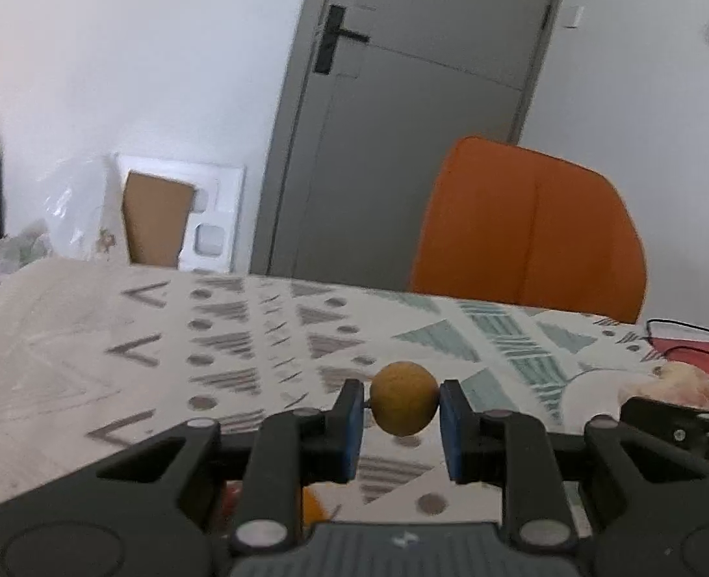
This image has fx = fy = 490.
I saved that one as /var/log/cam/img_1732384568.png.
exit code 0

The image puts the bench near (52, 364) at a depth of 11.3 inches.
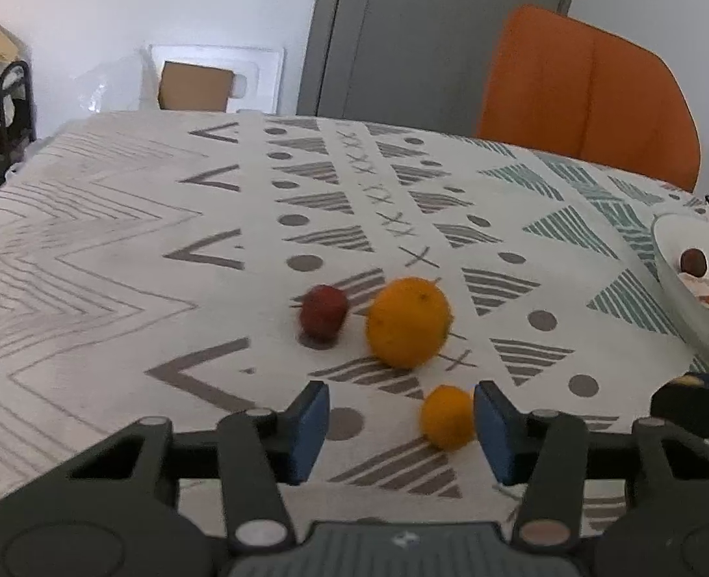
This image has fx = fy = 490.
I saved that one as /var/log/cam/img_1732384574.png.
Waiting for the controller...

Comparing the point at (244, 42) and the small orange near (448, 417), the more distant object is the point at (244, 42).
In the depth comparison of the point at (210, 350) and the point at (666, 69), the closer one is the point at (210, 350).
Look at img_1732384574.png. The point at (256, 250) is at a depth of 10.0 inches.
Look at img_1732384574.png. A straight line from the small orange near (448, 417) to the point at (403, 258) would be 4.3 inches long.
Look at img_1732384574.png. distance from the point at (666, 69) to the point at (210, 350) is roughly 36.3 inches
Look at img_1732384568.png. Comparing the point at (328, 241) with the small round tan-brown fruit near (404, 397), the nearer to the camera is the small round tan-brown fruit near (404, 397).
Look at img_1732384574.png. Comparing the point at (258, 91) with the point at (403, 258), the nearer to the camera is the point at (403, 258).
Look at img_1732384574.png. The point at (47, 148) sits 12.6 inches from the camera.
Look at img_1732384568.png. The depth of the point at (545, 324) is 20.3 inches.
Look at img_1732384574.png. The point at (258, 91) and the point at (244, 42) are 6.9 inches apart.
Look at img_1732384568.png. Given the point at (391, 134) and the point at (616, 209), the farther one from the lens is the point at (391, 134).
